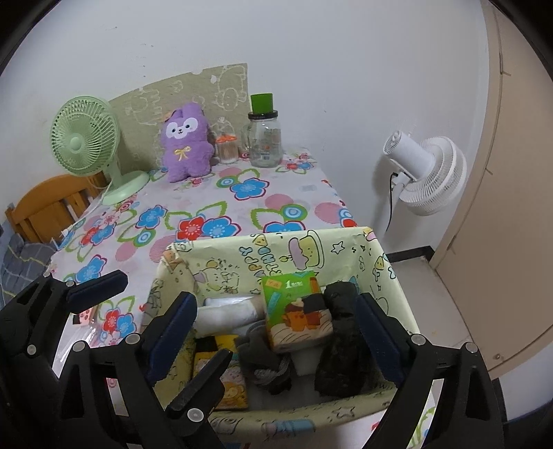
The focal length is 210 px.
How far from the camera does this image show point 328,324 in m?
0.163

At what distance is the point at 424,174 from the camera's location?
20.19 inches

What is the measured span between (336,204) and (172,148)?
1.378 feet

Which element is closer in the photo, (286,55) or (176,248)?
(176,248)

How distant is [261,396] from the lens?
153 millimetres

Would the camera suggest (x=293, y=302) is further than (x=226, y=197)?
No

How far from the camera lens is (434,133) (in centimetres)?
60.0

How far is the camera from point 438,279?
3.416 ft

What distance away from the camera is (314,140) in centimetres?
62.3

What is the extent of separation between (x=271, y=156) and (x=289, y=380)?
47.2 cm

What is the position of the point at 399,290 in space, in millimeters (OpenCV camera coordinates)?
(93, 40, 136)

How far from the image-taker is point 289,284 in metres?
0.192

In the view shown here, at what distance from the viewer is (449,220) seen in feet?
3.038

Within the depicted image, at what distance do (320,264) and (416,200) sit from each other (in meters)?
0.523

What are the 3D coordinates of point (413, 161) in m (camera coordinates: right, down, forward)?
(0.408, -0.221, 0.504)

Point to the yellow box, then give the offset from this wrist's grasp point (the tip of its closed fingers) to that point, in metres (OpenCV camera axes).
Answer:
(221,256), offset (-0.051, -0.019, 0.062)

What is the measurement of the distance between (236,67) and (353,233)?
56.2cm

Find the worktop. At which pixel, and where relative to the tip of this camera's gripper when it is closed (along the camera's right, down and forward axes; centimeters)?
[207,207], offset (-13.5, -9.6, 27.7)

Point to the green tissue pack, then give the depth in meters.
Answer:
(294,311), 0.169 meters

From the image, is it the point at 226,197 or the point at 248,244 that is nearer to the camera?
the point at 248,244
